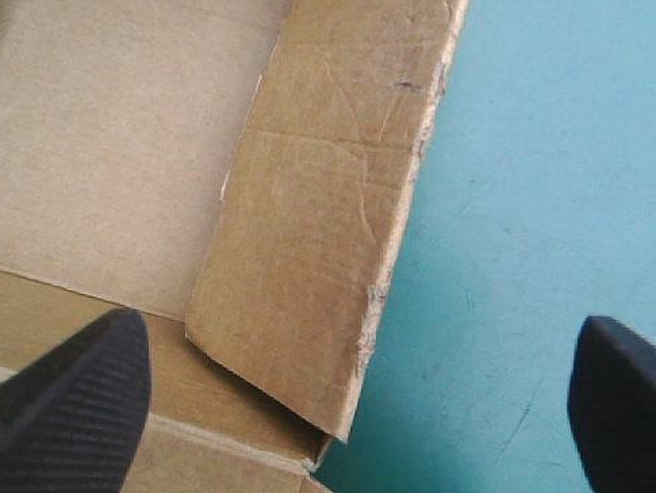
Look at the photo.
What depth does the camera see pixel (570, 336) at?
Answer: Maybe 31.2 cm.
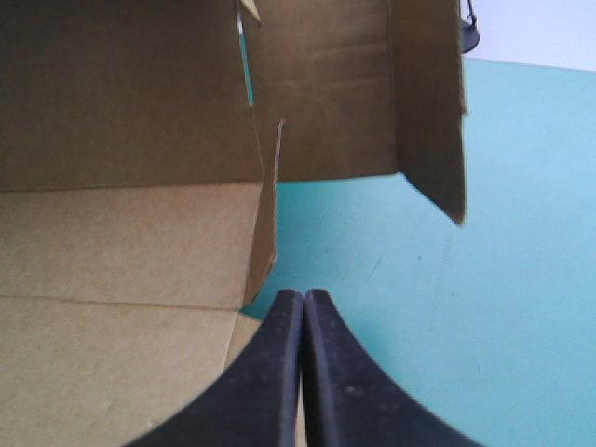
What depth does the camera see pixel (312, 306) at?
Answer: Maybe 10.6 cm.
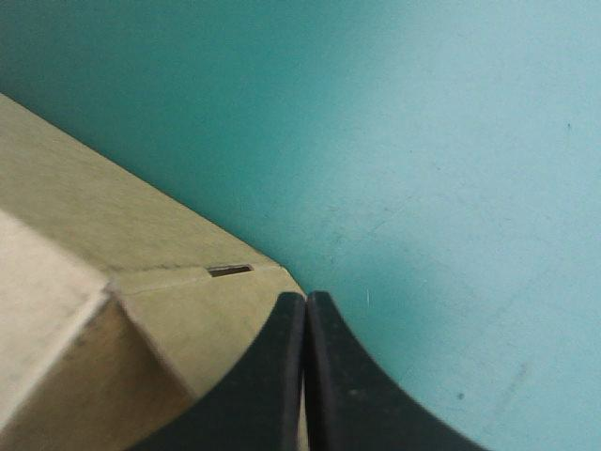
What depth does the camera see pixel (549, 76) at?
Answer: Maybe 28.4 cm.
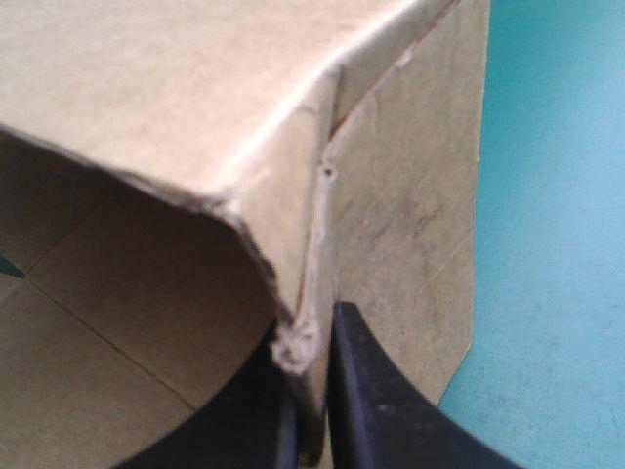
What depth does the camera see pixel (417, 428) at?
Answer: Maybe 6.9 cm.
